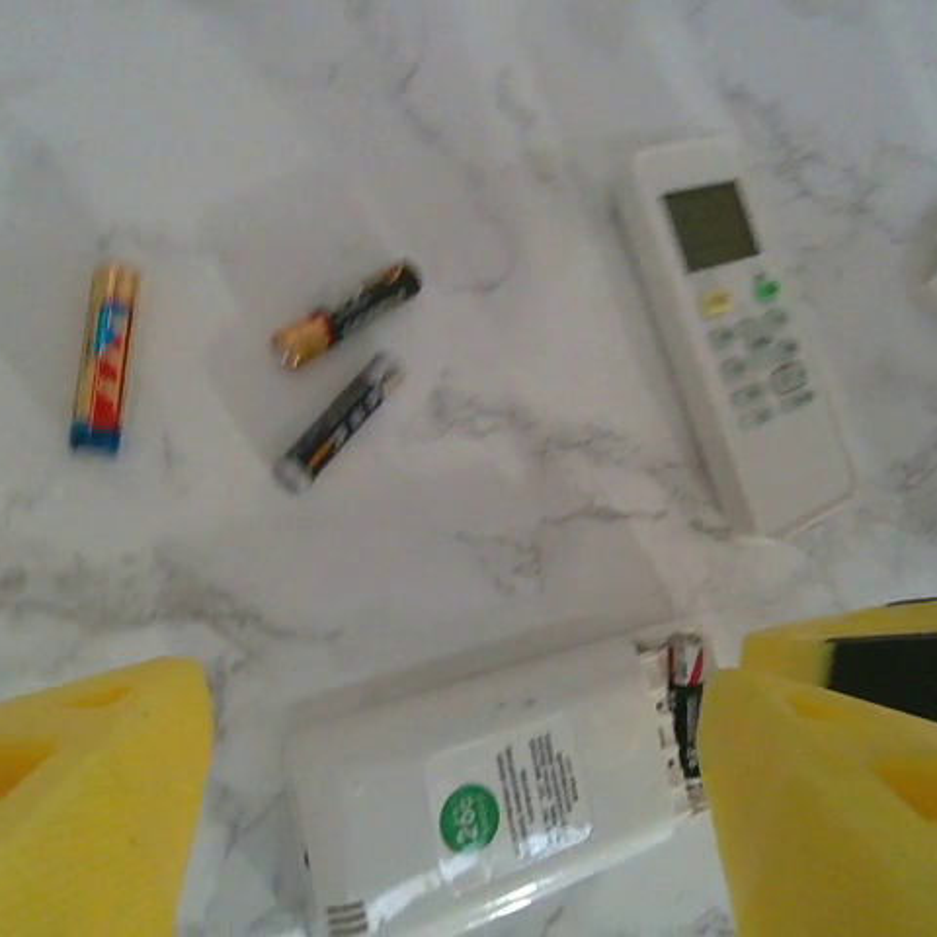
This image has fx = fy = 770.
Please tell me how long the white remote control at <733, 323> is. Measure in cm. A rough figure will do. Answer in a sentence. The span of the white remote control at <733, 323> along its longest direction is 13 cm.
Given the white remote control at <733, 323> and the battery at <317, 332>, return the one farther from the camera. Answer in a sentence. Of the white remote control at <733, 323> and the battery at <317, 332>, the camera is farther from the white remote control.
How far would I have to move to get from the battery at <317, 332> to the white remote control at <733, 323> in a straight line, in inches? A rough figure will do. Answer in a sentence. Between the battery at <317, 332> and the white remote control at <733, 323>, the distance is 5 in.
